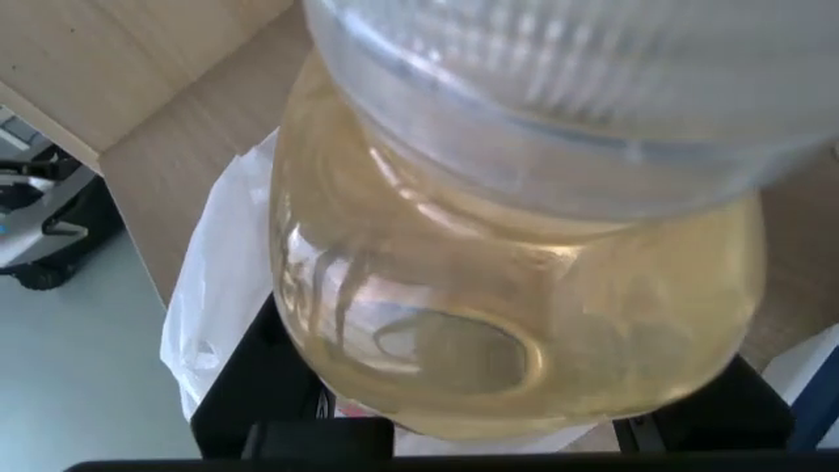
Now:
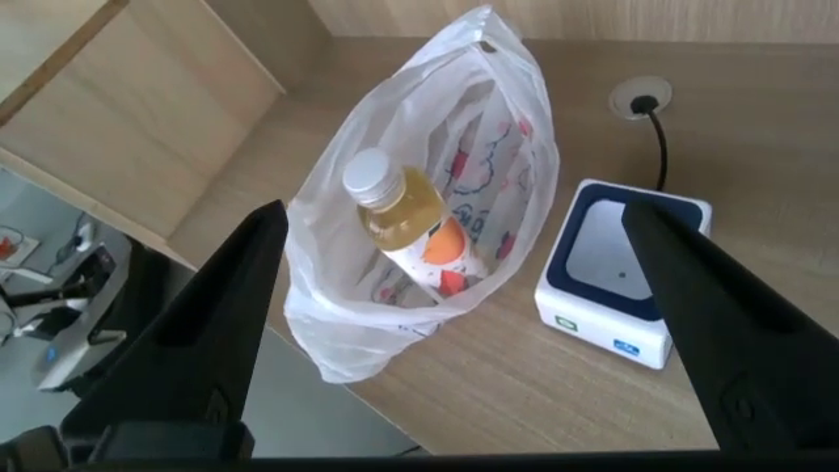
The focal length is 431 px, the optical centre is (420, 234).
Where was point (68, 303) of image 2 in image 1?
[32, 181]
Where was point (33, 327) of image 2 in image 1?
out of view
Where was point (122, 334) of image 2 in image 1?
[83, 231]
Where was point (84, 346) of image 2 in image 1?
[37, 234]
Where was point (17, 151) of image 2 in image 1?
out of view
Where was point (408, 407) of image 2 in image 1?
out of view
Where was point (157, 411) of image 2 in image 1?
on the gripper
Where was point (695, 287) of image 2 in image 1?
on the gripper
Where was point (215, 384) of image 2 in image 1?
on the gripper
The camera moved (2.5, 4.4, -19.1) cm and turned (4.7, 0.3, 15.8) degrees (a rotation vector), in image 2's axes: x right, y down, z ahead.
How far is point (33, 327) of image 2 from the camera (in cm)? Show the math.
Match in image 1: out of view, so can't triangulate
Estimated depth ≈ 170.6 cm
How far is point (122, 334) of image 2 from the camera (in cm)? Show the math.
Match in image 1: (83, 231)
Lens distortion: small
Without the rotation = (83, 231) rotated by (-4.7, -0.3, -15.8) degrees = (92, 360)
Parallax in x = 92 - 122 = -30 px
Pixels from centre = 92 - 420 = -328 px
Depth = (focal length * move right - pixels from centre * move ahead) / parallax = (431 * 2.5 - (-328) * (-19.1)) / (-30) = (1077.5 - 6264.8) / (-30) = -5187.3 / (-30) = 172.9 cm
